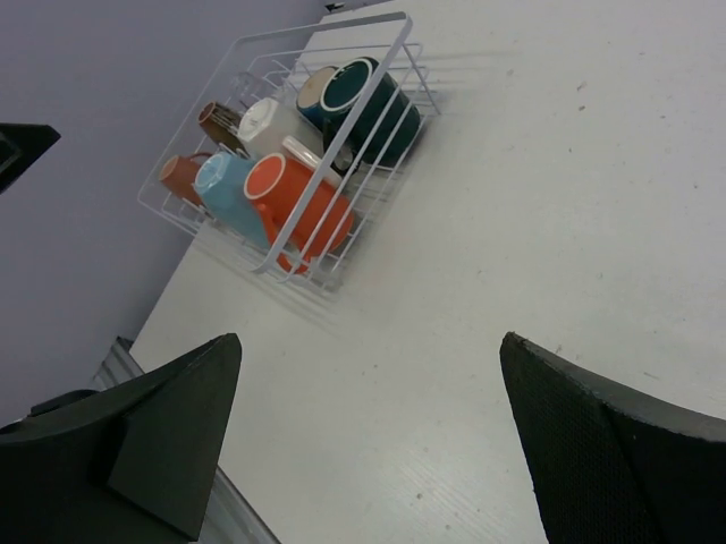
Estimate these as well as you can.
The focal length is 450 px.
[request] Slicing the image top to bottom at a point between the dark teal mug at pixel (344, 87) and the light blue cup at pixel (222, 172), would the dark teal mug at pixel (344, 87) be in the right or left half?
[reply] Right
[request] If this photo is mirrored horizontally, which side of the dark teal mug at pixel (344, 87) will the light blue cup at pixel (222, 172) be on, right or left?
[reply] Right
